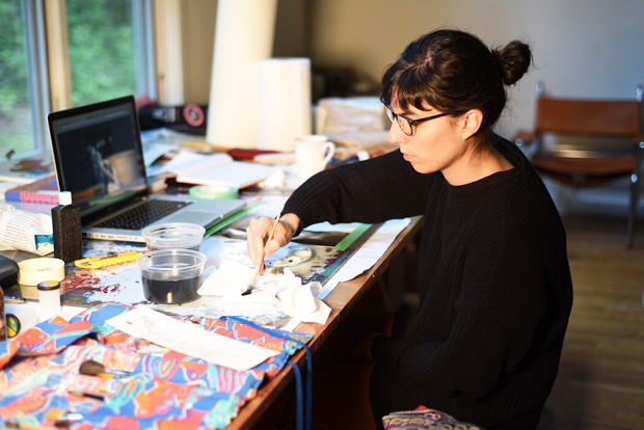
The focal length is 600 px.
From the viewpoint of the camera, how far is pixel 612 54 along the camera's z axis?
144 inches

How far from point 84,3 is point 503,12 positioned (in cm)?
256

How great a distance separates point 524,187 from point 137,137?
100 centimetres

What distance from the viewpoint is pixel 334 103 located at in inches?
114

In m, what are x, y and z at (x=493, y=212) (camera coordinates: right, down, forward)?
(0.30, 0.00, 1.05)

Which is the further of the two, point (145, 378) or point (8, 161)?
point (8, 161)

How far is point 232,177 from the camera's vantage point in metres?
1.74

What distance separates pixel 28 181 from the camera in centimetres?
161

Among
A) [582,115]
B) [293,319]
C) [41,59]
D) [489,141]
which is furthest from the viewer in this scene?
[582,115]

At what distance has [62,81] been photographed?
7.23ft

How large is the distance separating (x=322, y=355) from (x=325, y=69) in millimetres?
2977

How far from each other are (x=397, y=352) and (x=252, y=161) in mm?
1044

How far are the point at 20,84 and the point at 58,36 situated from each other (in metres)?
0.22

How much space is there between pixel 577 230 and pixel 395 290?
1794 mm

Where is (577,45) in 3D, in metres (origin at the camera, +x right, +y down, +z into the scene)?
(1.57, -1.04, 3.68)

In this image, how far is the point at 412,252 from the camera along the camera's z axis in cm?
257

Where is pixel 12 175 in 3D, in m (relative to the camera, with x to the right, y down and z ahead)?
(-0.85, -0.11, 1.65)

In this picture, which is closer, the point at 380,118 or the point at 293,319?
the point at 293,319

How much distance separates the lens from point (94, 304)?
0.97 metres

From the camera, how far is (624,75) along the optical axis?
3668 mm

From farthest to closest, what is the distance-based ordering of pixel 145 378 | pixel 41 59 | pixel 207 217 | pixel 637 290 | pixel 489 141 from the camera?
pixel 637 290
pixel 41 59
pixel 207 217
pixel 489 141
pixel 145 378

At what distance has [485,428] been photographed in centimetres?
107

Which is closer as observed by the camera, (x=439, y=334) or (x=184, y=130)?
(x=439, y=334)
